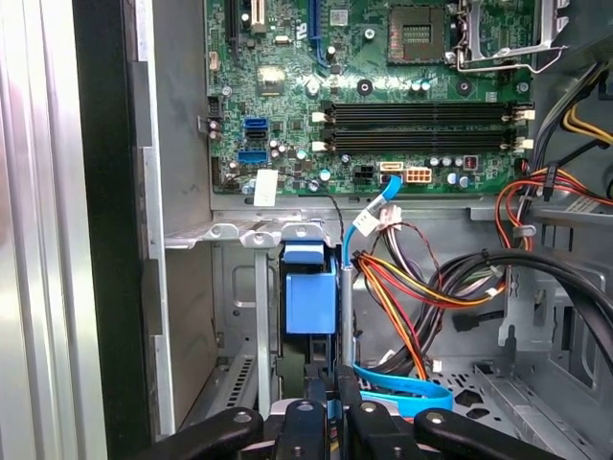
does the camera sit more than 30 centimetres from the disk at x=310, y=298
no
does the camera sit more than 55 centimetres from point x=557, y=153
no
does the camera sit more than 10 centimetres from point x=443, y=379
yes
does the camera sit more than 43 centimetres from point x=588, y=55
no
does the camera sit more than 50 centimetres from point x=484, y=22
no
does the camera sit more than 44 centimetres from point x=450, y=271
no
